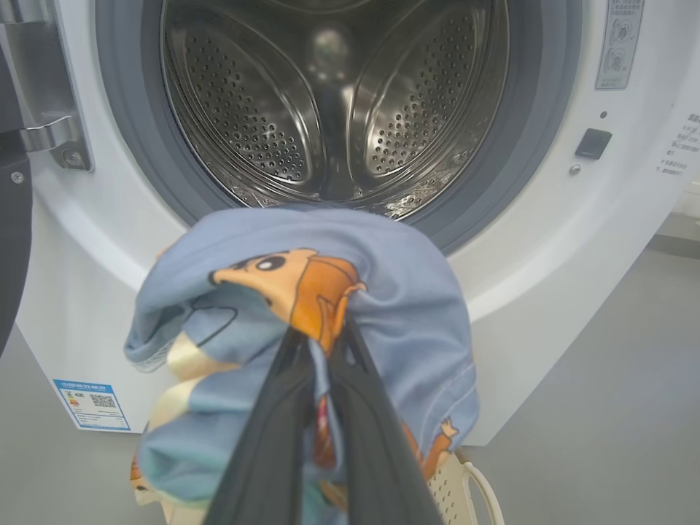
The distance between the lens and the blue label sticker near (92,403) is 39.7 centimetres.
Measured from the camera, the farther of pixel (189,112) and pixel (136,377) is pixel (136,377).
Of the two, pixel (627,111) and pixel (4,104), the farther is pixel (627,111).
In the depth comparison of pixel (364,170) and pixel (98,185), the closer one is pixel (98,185).
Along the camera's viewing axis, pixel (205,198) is 28.1 centimetres out.
